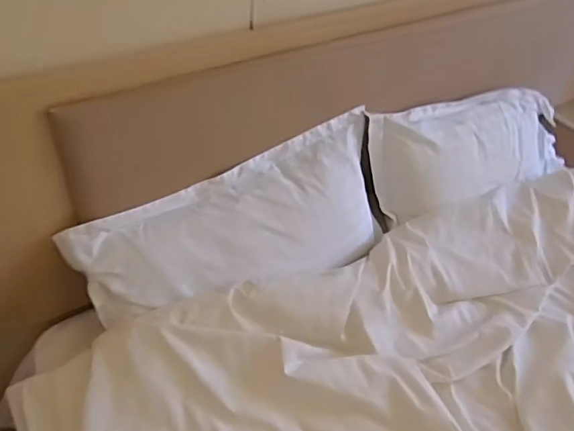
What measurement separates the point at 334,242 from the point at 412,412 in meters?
0.425

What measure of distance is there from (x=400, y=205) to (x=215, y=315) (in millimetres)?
615

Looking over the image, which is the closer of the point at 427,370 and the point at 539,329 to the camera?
the point at 427,370

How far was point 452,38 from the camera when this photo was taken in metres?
2.057

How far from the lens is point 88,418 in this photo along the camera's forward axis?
0.957 metres

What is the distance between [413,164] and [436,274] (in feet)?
0.965

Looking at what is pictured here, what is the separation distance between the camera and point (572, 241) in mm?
1388

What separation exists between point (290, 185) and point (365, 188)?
231 millimetres

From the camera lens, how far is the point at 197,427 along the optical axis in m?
0.980

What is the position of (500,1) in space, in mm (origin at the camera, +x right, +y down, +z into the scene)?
(772, -774, 1909)

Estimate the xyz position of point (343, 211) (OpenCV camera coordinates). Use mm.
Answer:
(139, -11, 1293)

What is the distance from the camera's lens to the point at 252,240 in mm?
1162

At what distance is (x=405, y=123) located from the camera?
4.445 feet

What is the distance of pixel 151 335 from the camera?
3.335 ft

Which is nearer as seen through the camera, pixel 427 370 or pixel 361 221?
pixel 427 370

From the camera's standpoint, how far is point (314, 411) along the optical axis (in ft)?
3.367

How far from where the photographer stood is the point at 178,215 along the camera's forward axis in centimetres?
110.7

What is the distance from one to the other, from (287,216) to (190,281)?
25.3 centimetres

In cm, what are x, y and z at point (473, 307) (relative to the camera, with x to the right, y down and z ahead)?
(44.6, 21.8, 126.1)

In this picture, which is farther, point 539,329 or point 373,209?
point 373,209

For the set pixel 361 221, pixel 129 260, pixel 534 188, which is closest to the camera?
pixel 129 260

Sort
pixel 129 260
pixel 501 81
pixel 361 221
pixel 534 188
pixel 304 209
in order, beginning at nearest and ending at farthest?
pixel 129 260 < pixel 304 209 < pixel 361 221 < pixel 534 188 < pixel 501 81

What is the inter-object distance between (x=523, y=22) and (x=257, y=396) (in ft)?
5.497
